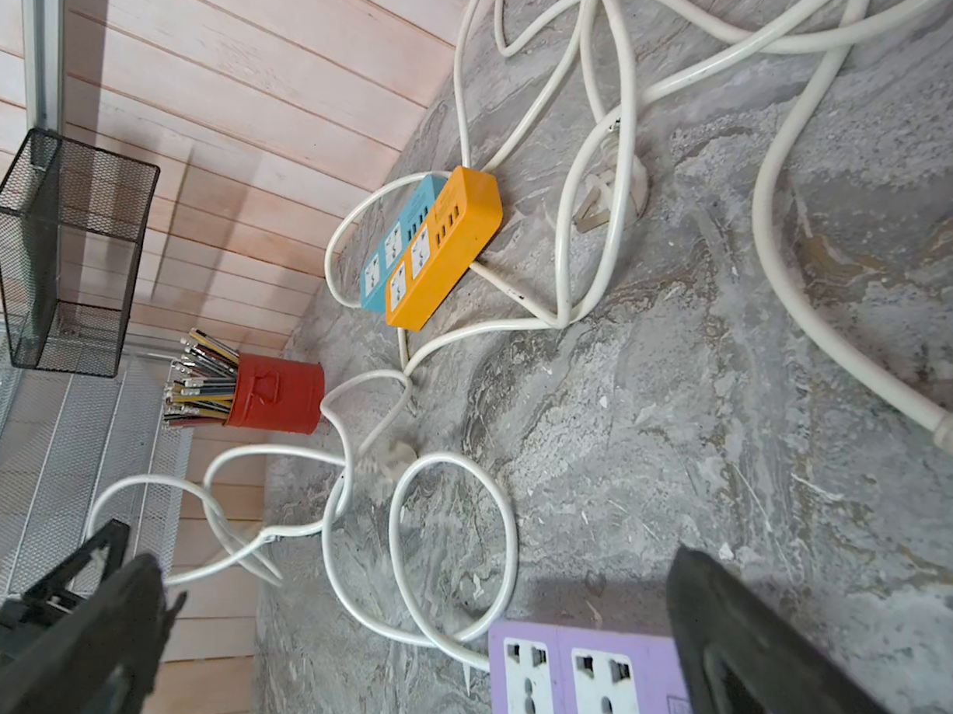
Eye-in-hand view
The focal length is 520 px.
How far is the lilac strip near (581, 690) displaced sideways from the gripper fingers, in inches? Around 2.7 inches to the right.
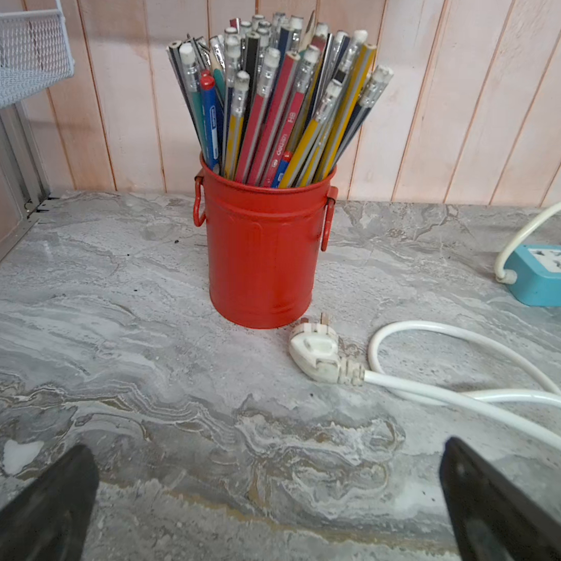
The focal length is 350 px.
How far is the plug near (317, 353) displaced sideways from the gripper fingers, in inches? Around 1.3 inches to the right.
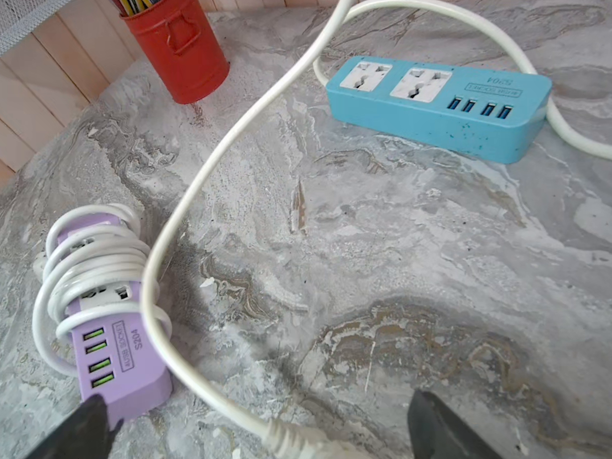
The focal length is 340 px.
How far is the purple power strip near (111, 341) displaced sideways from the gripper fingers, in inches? Around 3.9 inches to the left.
